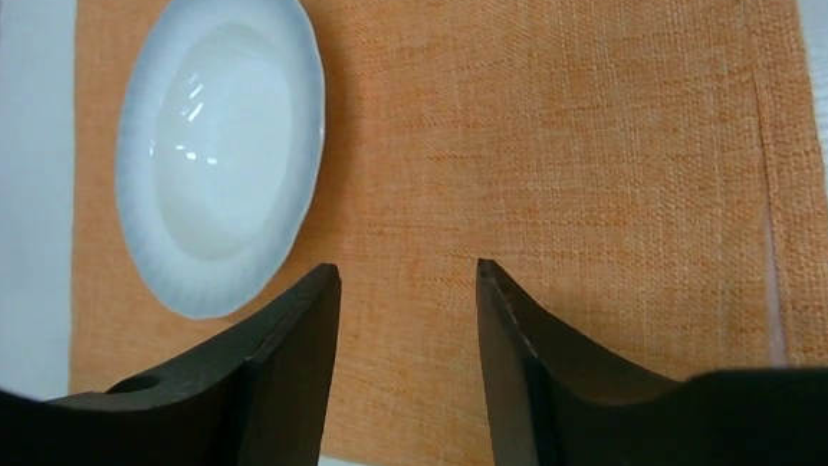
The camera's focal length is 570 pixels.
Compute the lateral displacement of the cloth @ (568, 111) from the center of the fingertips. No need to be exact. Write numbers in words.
Right: fifty-five millimetres.
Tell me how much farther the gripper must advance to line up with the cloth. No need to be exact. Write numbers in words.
Seventy-one millimetres.
